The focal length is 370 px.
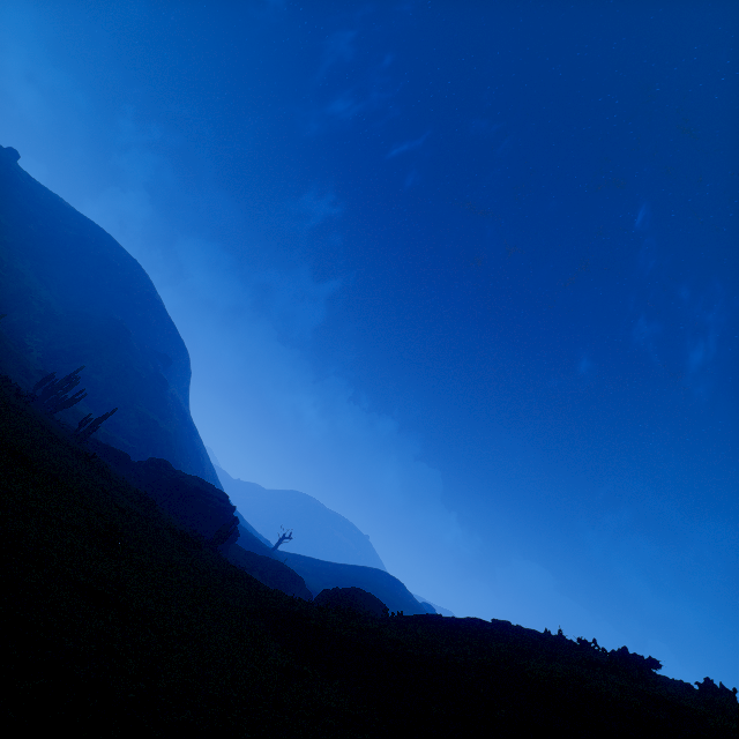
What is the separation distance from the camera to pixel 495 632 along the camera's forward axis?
1330 cm

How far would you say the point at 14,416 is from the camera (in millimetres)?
13727

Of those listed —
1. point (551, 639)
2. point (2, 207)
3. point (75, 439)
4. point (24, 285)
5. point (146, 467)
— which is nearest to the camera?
point (551, 639)

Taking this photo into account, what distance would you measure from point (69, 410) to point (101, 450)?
20324 millimetres

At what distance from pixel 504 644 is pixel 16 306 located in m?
87.5

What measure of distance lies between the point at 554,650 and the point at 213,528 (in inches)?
1565

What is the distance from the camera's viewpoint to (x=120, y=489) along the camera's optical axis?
1888 centimetres

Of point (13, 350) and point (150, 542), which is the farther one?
point (13, 350)

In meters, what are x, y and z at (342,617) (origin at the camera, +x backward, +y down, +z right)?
(-12.22, 8.19, -0.90)

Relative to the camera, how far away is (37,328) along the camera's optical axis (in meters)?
66.9

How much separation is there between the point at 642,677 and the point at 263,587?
41.4 ft

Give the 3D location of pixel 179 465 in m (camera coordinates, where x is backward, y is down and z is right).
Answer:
(-77.69, 20.27, -39.94)

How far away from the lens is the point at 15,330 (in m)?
61.4

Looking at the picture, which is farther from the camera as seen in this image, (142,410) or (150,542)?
(142,410)

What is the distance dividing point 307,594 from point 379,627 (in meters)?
44.5

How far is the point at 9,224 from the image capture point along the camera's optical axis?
7800 centimetres

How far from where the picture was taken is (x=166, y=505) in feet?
124

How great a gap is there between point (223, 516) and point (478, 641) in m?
39.1

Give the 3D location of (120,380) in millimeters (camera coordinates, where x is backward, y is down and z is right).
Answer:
(-75688, 2247, -50971)

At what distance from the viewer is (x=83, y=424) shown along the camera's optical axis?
3231cm

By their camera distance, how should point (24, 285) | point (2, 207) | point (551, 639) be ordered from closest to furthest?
1. point (551, 639)
2. point (24, 285)
3. point (2, 207)

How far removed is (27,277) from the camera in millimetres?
72750

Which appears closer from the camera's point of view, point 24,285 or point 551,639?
point 551,639
